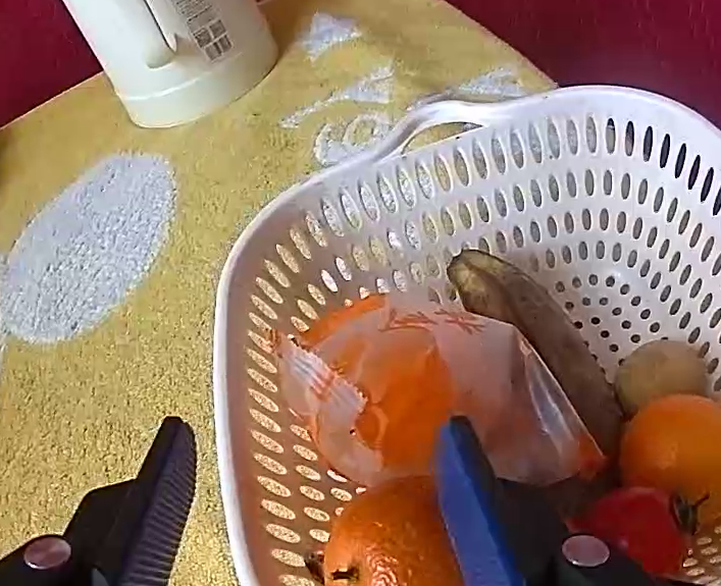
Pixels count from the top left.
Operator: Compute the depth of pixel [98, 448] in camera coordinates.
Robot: 25.3 centimetres.
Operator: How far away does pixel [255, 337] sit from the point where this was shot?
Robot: 18.8 centimetres.
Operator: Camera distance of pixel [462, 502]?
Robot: 10.2 centimetres.
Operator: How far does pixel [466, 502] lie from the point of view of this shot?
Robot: 10.1 centimetres.
